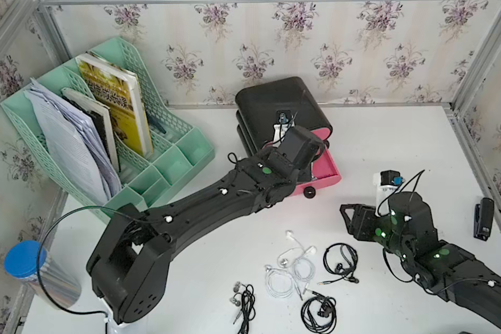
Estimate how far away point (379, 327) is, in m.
0.82
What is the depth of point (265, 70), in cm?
118.0
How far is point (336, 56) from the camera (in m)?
1.15
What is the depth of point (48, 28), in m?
1.01
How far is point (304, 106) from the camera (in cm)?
99.6
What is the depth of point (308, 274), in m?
0.90
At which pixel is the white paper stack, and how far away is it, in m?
(72, 135), 0.776 m
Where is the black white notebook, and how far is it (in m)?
(103, 115), 0.924 m
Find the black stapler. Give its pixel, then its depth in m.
(483, 211), 0.956 m
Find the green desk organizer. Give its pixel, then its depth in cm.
(94, 117), 92.9 cm
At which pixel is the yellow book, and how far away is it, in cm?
(119, 89), 92.8 cm
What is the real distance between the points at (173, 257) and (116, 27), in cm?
76.1
